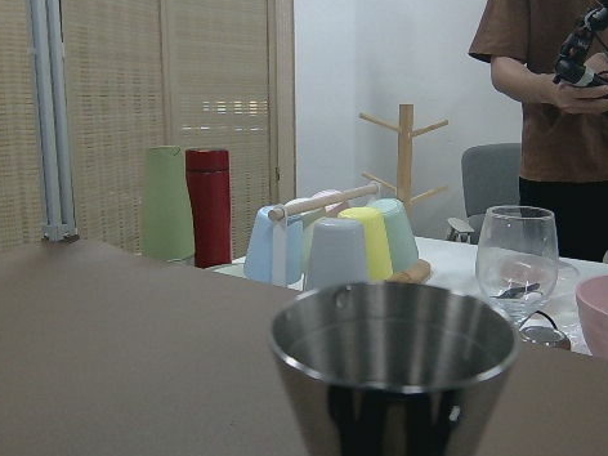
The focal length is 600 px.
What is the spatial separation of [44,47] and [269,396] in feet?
1.885

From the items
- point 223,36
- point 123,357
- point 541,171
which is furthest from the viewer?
point 223,36

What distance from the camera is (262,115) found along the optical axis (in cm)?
192.8

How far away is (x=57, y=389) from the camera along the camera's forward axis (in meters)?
0.428

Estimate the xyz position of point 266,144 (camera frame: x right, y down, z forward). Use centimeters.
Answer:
(-12.3, -27.2, 195.9)

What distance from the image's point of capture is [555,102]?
3.927ft

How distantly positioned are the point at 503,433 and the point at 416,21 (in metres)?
2.326

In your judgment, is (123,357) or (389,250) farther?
(389,250)

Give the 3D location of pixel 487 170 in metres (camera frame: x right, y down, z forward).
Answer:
(0.647, -0.202, 2.078)

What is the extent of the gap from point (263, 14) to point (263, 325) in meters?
1.535

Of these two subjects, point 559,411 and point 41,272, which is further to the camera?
point 41,272

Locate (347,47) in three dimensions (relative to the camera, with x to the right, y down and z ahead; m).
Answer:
(0.192, -0.806, 2.637)

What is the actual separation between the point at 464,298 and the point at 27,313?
47.2cm

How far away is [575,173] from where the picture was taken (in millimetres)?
1311

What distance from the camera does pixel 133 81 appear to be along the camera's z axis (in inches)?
59.63

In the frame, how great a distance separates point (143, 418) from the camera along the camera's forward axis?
0.389 meters

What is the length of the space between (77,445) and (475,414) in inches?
10.34

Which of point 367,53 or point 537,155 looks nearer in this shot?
point 537,155

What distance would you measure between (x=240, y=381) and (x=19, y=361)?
176 millimetres

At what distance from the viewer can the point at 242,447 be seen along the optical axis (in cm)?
35.4

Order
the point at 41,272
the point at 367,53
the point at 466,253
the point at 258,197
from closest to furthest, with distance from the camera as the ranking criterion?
the point at 41,272 < the point at 466,253 < the point at 258,197 < the point at 367,53

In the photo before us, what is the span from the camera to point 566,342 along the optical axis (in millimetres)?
619

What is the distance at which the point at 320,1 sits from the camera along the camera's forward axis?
2656 mm
